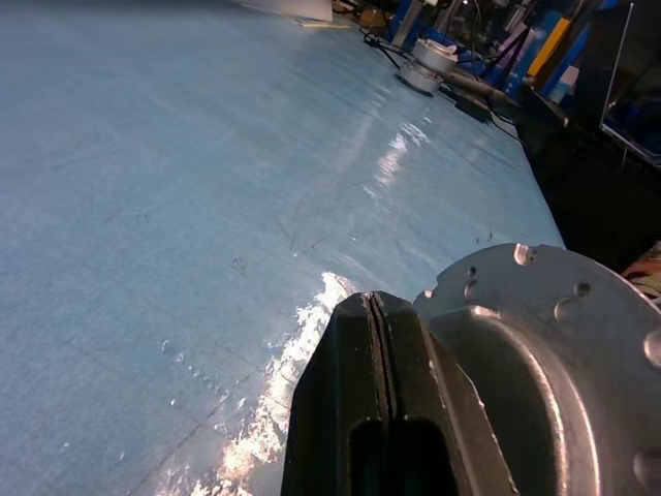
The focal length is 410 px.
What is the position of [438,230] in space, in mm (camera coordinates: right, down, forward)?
(94, -17, 363)

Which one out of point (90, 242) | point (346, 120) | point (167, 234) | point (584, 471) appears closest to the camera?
point (584, 471)

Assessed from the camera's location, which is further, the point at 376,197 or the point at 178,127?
the point at 376,197

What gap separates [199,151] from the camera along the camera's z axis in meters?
0.304

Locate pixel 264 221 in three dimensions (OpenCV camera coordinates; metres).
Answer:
(-0.045, -0.019, 0.272)

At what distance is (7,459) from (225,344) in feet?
0.280

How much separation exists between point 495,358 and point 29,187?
23.8 cm

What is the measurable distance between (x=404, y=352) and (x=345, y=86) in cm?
57.1

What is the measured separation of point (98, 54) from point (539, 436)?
1.389ft

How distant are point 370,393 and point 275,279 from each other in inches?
6.96

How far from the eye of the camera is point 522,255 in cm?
11.2

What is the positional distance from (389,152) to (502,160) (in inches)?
11.42

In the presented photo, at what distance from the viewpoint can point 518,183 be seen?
1.952ft

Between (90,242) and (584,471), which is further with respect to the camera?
(90,242)

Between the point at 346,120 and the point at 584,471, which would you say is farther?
the point at 346,120

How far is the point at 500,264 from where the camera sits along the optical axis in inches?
4.51

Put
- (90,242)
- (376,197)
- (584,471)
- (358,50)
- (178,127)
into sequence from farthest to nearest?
(358,50) → (376,197) → (178,127) → (90,242) → (584,471)

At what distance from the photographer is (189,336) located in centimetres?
18.6

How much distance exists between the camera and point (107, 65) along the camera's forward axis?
1.131 ft

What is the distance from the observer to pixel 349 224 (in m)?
0.311

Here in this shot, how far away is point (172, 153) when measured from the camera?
0.288 metres

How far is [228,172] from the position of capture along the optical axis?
299 millimetres

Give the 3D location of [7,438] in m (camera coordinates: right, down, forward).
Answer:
(-0.106, 0.061, 0.131)
